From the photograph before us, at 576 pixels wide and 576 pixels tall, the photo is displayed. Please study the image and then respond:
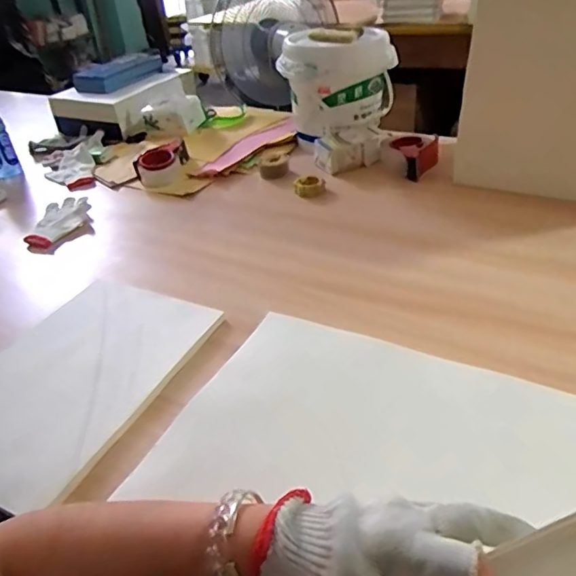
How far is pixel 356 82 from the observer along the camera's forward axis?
1.152 m

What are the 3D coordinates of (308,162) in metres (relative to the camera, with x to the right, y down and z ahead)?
(0.049, -0.294, 1.209)

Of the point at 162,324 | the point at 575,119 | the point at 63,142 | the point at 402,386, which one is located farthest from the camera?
the point at 63,142

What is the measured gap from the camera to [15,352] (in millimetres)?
735

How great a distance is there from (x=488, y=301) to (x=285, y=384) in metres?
0.425

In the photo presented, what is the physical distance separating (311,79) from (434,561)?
1.052 meters

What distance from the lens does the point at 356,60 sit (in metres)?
1.146

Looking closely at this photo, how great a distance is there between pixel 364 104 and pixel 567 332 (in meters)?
0.723

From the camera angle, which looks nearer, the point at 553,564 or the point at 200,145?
the point at 553,564

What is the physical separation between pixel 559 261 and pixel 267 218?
53.4cm

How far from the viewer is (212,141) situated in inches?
51.91

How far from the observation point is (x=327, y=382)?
0.489 metres

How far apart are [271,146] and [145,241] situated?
436mm

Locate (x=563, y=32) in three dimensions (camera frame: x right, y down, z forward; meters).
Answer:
(0.491, -0.455, 0.920)

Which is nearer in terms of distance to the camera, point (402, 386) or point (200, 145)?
point (402, 386)

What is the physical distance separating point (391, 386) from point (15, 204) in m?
1.076

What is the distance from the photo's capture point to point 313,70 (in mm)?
1124

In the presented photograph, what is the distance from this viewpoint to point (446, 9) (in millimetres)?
2481

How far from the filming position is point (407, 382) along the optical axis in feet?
1.583

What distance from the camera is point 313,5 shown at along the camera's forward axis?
2582 mm

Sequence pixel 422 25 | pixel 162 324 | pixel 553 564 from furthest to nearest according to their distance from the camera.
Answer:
pixel 422 25 > pixel 162 324 > pixel 553 564

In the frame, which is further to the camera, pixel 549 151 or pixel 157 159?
pixel 157 159

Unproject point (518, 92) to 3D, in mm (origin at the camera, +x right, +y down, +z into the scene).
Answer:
(442, -374, 989)
